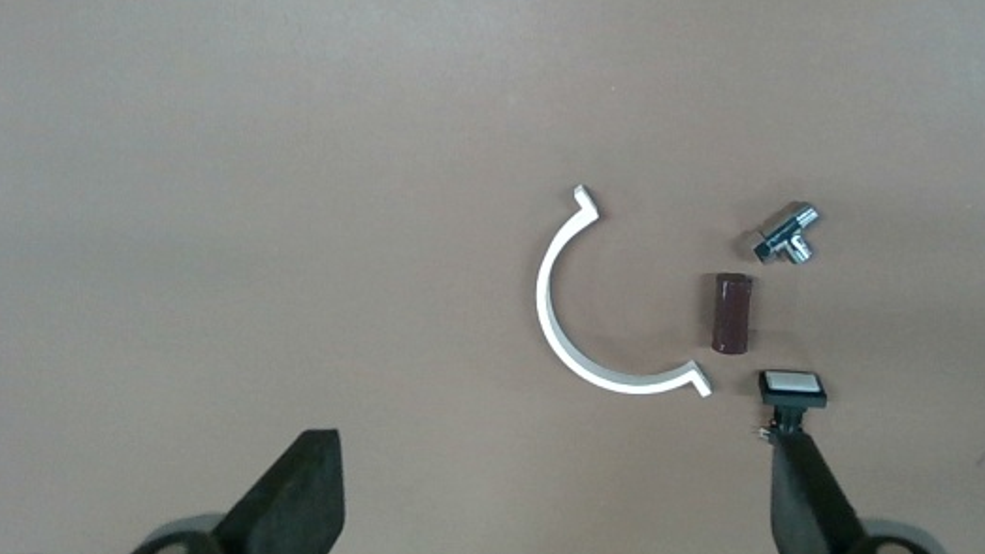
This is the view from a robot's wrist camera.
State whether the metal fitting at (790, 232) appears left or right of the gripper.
right

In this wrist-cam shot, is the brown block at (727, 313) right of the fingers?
Yes.

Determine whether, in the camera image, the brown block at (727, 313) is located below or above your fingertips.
Above.

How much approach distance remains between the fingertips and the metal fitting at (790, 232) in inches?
16.5

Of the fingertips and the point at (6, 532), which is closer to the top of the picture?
The fingertips.

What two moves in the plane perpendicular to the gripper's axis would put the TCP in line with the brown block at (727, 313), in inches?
right 4.3, down 2.6

